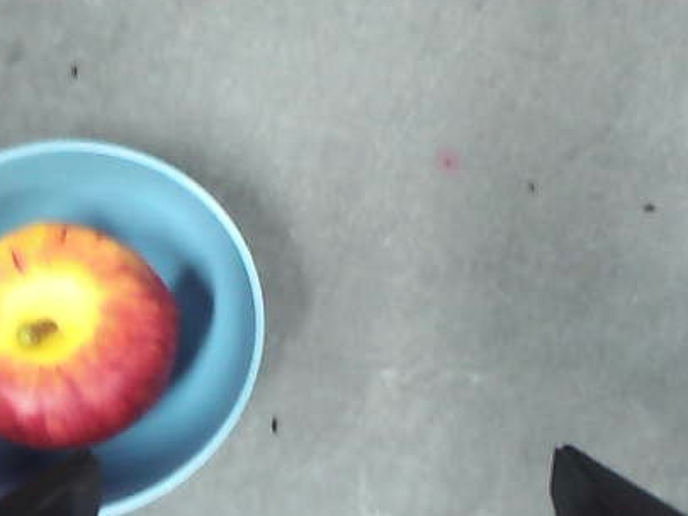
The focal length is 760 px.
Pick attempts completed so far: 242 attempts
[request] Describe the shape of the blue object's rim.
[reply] round, like a circle
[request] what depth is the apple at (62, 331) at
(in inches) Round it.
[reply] ~9 inches
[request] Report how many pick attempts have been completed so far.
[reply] So far, 242 pick attempts have been completed.
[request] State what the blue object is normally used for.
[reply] holding or serving food
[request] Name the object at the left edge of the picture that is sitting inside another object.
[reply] It is a red and yellow apple.
